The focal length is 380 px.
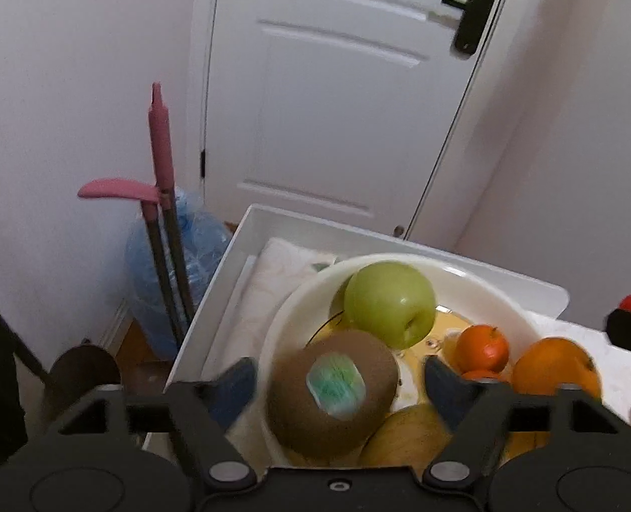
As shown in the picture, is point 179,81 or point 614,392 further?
point 179,81

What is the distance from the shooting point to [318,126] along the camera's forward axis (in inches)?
43.41

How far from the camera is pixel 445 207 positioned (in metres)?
1.22

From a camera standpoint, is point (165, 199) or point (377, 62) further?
point (377, 62)

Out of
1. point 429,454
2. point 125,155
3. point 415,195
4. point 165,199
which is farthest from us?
point 415,195

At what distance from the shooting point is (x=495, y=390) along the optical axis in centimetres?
8.9

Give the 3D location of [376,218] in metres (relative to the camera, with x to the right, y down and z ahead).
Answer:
(0.215, -0.134, 1.304)

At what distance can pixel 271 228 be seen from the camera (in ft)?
0.87

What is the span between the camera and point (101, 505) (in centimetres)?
4.4

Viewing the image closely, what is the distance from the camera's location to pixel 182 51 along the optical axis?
926 mm

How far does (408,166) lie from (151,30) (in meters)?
0.85

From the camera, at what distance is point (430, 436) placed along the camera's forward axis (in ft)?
0.41

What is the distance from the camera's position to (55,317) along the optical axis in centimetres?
66.4

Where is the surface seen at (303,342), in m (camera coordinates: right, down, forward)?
(-0.007, 0.050, 0.214)

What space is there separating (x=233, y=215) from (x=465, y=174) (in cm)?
84.6

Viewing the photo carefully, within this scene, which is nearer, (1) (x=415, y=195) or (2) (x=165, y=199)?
(2) (x=165, y=199)

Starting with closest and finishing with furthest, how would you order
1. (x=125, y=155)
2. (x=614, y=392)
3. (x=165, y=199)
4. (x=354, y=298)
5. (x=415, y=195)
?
(x=354, y=298) < (x=614, y=392) < (x=165, y=199) < (x=125, y=155) < (x=415, y=195)

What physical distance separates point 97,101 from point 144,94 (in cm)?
20.2

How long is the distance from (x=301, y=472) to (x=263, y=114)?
115.6 cm

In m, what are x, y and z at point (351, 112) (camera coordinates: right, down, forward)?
(0.101, -0.428, 1.053)

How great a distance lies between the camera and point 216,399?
0.340ft

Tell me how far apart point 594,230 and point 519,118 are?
53.3cm

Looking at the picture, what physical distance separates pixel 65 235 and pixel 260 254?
2.084 ft
